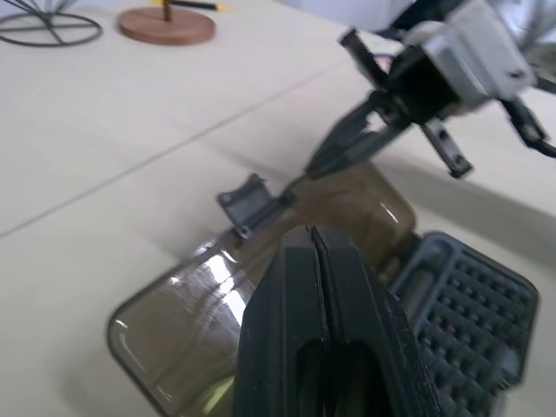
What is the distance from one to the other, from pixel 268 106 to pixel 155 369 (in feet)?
0.95

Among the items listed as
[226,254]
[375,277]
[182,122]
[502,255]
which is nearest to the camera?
[375,277]

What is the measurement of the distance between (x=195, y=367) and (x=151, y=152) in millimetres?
189

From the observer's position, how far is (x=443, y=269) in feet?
0.69

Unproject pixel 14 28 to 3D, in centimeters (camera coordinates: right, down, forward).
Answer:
(-32.5, -23.0, 42.2)

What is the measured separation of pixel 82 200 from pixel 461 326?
9.94 inches

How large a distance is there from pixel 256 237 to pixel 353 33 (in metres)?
0.14

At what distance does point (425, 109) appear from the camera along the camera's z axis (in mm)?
201

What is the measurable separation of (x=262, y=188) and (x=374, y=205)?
0.272 ft

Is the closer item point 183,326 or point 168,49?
point 183,326

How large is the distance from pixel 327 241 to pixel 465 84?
0.418ft

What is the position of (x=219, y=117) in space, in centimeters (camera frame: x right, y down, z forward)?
(-5.6, -9.4, 34.0)

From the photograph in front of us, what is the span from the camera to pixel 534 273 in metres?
0.24

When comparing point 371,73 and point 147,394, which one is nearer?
point 147,394

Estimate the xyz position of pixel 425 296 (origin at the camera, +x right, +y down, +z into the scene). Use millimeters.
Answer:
(86, 49, 196)

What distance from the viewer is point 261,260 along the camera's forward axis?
0.20 m

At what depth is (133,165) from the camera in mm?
270

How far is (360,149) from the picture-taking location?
20.9 cm

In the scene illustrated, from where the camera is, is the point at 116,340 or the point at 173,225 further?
the point at 173,225

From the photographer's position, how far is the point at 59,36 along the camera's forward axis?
0.43 meters

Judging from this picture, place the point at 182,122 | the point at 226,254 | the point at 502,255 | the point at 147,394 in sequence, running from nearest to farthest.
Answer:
the point at 147,394 < the point at 226,254 < the point at 502,255 < the point at 182,122

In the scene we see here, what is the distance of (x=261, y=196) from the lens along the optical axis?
0.20 m

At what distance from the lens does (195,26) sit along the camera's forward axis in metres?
0.49
